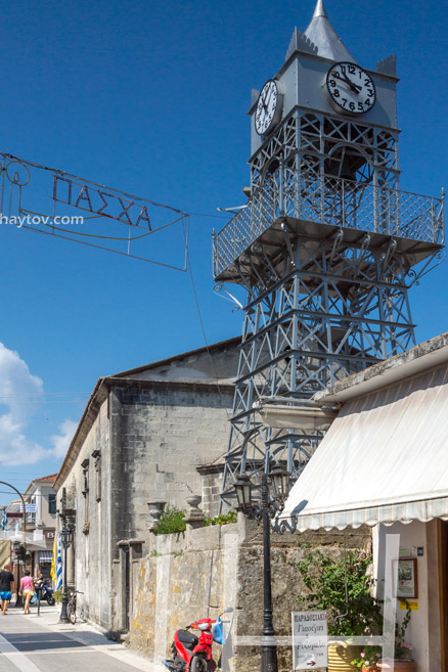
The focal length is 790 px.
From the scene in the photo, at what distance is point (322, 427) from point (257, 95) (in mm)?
15022

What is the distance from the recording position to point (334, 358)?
19953 millimetres

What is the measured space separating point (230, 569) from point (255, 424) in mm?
10337

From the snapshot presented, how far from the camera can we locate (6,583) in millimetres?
30016

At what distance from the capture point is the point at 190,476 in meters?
23.6

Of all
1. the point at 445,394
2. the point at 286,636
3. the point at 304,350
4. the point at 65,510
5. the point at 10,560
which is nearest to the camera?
the point at 445,394

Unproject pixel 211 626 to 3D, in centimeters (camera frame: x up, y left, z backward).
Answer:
(-436, 19, -1179)

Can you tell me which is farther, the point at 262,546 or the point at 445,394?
the point at 262,546

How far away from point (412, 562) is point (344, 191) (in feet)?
42.9

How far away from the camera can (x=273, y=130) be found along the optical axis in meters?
22.3

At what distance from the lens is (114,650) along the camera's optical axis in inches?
696

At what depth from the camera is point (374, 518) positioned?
8.12m

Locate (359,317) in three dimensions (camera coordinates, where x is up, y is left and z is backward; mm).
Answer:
(479, -3534, -20639)

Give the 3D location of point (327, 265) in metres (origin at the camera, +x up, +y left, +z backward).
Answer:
(1.90, -2.80, -21.38)

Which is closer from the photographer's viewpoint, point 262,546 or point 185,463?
point 262,546

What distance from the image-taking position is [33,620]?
27250 mm

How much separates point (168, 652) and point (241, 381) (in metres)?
8.97

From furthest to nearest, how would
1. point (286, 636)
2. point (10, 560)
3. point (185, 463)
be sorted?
1. point (10, 560)
2. point (185, 463)
3. point (286, 636)

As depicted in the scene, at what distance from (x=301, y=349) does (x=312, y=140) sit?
5856 mm

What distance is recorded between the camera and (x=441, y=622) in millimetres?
9855

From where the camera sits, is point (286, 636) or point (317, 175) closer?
point (286, 636)

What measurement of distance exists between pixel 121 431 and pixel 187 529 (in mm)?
8169

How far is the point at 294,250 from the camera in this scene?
20837 mm
